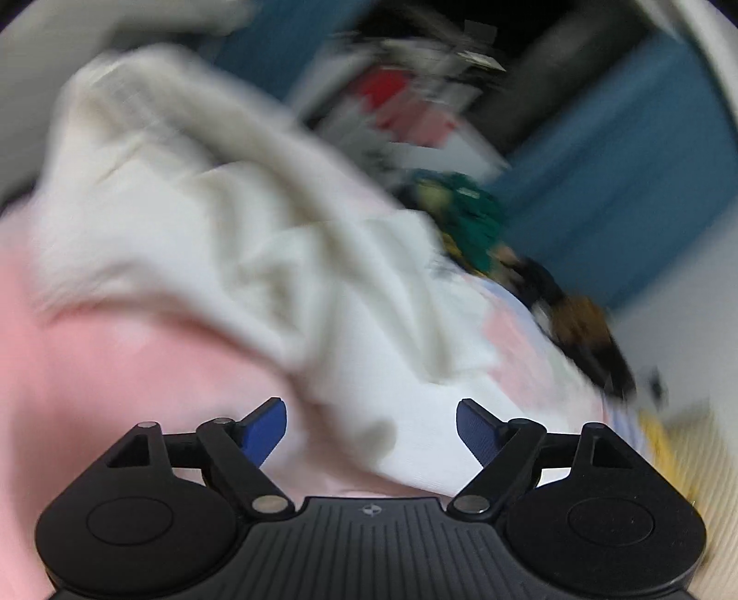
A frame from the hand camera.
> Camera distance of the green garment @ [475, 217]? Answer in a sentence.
I'd estimate 1.41 meters.
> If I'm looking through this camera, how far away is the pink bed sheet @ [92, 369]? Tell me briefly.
Close to 0.15 meters.
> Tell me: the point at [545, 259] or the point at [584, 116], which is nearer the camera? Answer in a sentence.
The point at [584, 116] is in front.
